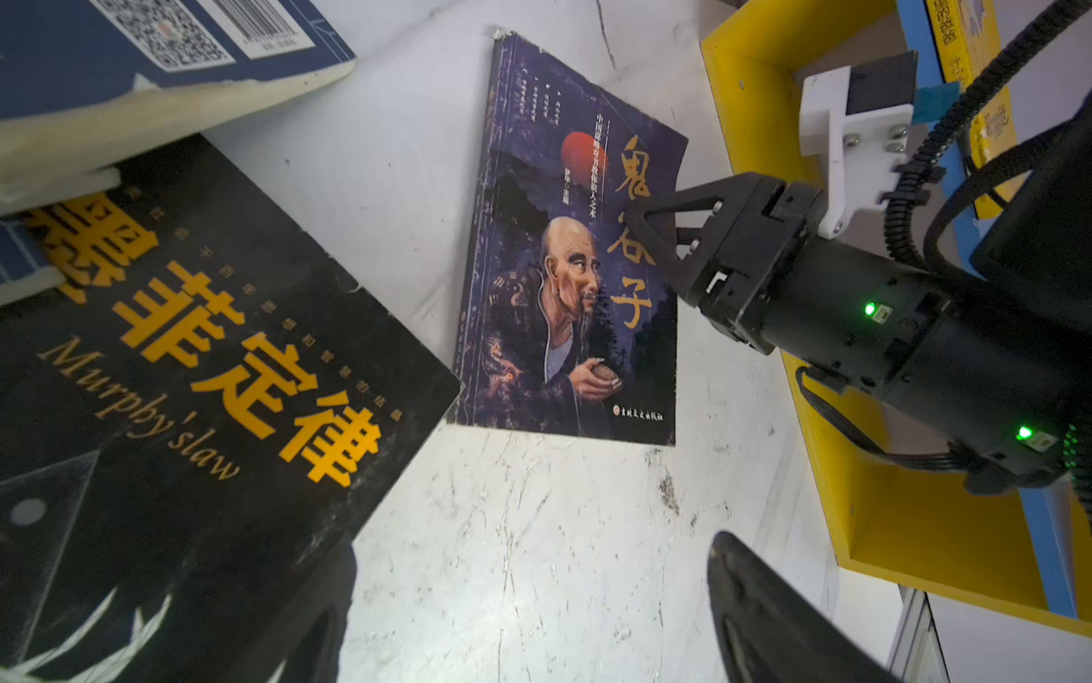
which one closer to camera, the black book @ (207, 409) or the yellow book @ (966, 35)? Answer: The black book
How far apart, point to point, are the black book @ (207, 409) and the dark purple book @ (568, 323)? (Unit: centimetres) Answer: About 15.9 centimetres
